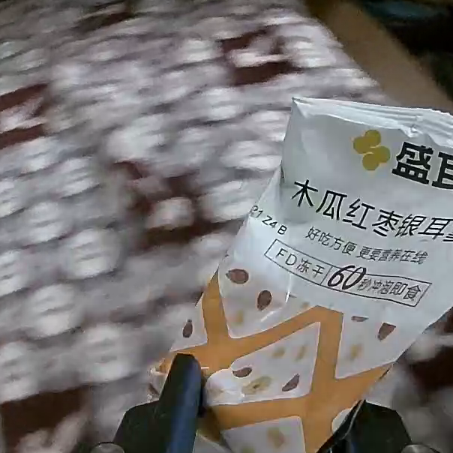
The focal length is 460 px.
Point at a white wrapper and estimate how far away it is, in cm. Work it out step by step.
Location: (365, 266)
Opposite edges: (228, 249), (416, 340)
Span in pixels = √((416 − 228)² + (340 − 249)²) = 209 px
True span ≈ 5.2 cm
Distance = focal length × true span / span in pixels = 460 × 5.2 / 209 = 11.4 cm
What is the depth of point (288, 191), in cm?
11.5
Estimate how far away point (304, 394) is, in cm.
10.0
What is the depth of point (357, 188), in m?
0.107
